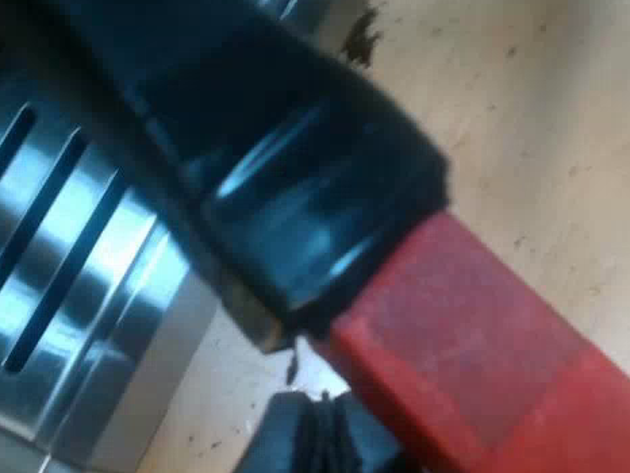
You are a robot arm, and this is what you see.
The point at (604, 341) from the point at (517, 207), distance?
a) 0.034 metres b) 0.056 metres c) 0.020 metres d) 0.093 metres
b
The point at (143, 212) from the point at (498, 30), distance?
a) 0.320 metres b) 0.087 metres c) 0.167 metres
c
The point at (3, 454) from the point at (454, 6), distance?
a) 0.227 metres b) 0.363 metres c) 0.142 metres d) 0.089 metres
a
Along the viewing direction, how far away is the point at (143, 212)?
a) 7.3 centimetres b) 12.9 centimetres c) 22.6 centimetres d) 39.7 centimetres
c
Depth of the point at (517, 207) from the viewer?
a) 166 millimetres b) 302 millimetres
b
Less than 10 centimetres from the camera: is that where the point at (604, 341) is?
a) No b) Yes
a
